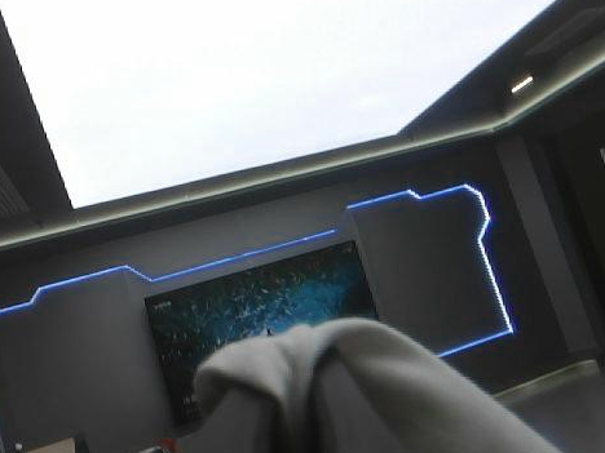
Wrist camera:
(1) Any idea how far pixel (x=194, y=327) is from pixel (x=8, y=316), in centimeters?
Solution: 149.8
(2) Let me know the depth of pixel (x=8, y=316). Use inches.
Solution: 191.2
